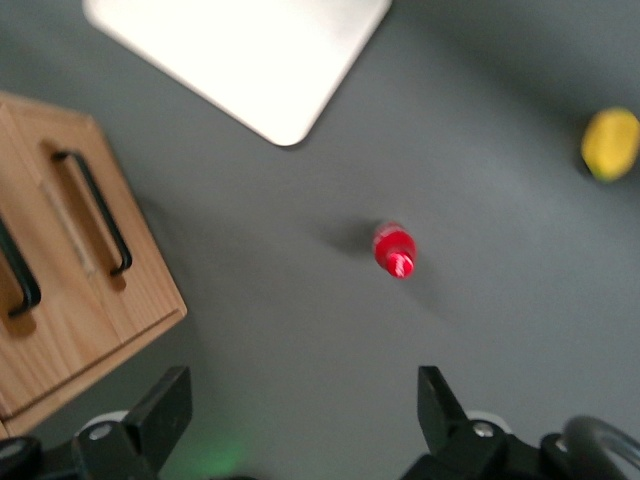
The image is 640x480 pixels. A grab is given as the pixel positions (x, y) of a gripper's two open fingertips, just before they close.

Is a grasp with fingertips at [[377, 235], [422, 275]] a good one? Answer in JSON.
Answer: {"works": true}

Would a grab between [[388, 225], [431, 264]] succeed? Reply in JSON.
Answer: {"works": false, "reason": "slips"}

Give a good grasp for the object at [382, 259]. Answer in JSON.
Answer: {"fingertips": [[372, 246], [423, 263]]}

